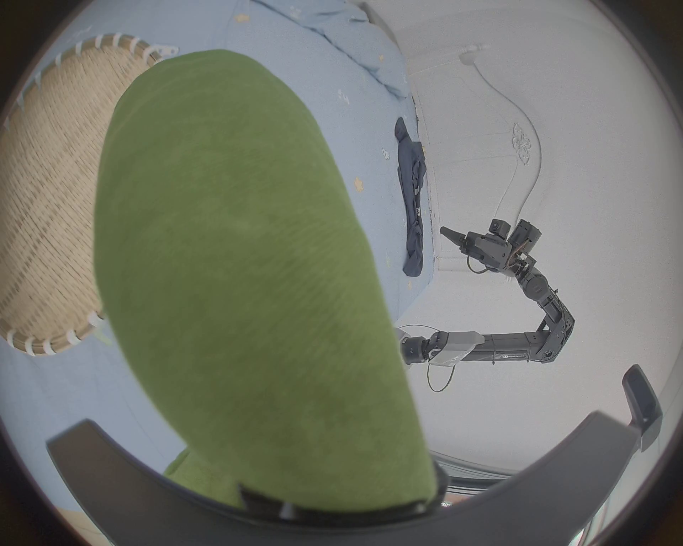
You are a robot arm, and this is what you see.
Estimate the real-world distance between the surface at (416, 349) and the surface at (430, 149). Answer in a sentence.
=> I get 106.2 centimetres.
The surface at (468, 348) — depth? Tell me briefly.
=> Looks like 38.4 centimetres.
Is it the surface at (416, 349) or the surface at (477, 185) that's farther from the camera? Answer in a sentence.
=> The surface at (477, 185) is deeper.
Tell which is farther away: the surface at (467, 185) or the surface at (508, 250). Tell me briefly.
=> Farther: the surface at (467, 185)
